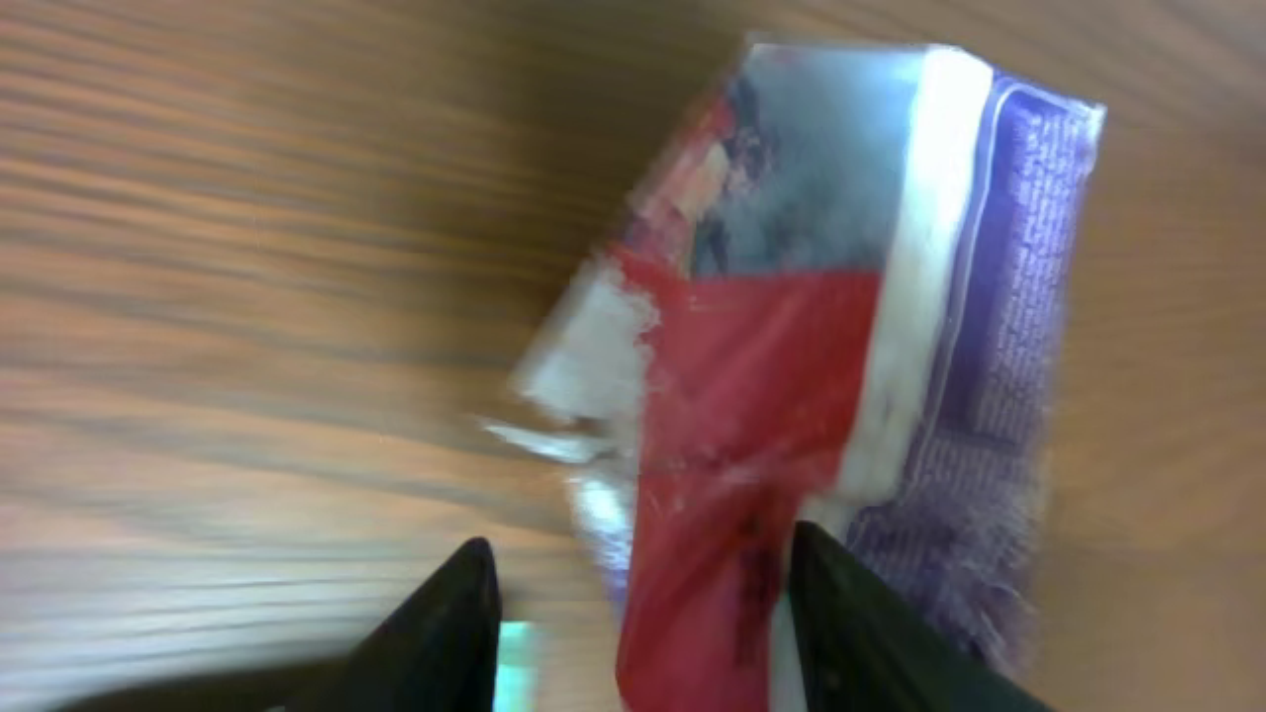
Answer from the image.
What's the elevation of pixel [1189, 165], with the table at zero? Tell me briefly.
Pixel [1189, 165] is 0.0 centimeters above the table.
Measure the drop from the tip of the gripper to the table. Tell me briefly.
The fingertips are 10.6 centimeters off the table.
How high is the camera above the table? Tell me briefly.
The lens's height over the table is 19.5 centimeters.
